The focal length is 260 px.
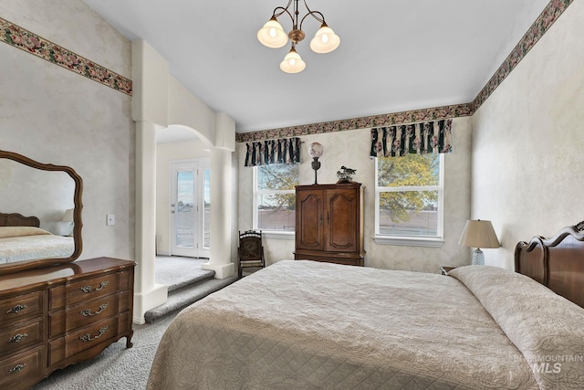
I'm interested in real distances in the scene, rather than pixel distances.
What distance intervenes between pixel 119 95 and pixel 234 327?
8.72 feet

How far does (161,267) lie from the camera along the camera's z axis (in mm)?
4379

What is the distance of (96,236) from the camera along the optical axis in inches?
98.3

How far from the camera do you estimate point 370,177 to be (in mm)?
3758

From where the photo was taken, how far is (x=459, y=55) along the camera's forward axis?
2.55 metres

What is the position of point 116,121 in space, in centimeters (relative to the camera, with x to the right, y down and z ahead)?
(-180, -76, 266)

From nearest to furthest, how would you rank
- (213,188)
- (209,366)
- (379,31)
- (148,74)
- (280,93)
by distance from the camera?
(209,366), (379,31), (148,74), (280,93), (213,188)

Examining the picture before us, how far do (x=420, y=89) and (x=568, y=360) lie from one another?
2.96 m

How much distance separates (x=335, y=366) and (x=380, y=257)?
2.84 meters

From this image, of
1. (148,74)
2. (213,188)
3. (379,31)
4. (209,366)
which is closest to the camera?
(209,366)

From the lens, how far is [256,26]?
2.47 meters

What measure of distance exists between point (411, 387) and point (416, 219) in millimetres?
2985

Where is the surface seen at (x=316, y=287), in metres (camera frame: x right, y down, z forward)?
(0.17, 0.65, 1.84)

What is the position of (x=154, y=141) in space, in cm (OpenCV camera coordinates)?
(-157, -62, 296)

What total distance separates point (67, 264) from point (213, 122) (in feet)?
8.47

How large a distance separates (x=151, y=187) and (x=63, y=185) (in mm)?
796

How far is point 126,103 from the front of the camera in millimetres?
2748

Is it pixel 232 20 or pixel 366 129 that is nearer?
pixel 232 20

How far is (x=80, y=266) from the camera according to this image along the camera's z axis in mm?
2143

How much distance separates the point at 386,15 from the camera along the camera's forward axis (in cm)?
221

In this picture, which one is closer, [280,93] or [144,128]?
[144,128]

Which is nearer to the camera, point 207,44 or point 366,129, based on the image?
point 207,44

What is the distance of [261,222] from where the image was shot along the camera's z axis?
4.53 meters
